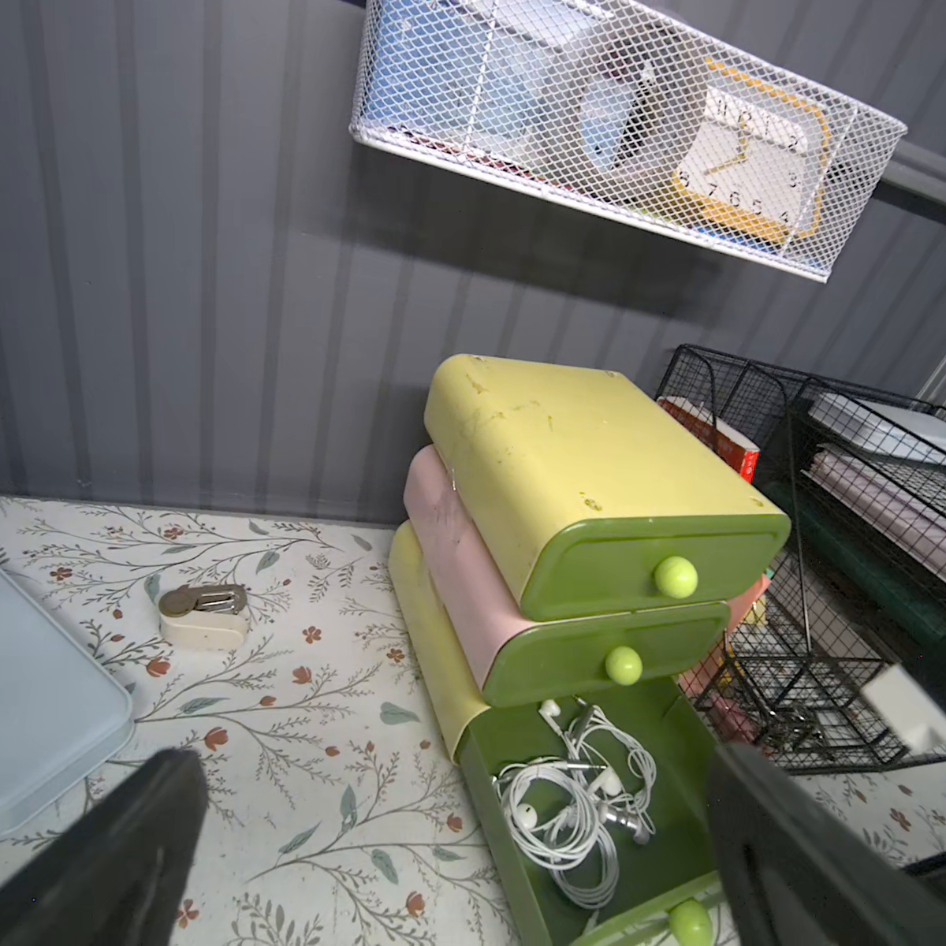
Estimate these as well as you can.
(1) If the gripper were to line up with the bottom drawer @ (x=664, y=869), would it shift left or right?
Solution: right
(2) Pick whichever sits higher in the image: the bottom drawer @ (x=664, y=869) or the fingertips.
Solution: the fingertips
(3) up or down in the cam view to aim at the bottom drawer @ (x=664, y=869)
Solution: down
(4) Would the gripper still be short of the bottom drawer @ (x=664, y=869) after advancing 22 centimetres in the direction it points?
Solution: no
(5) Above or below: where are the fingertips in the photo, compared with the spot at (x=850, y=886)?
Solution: above
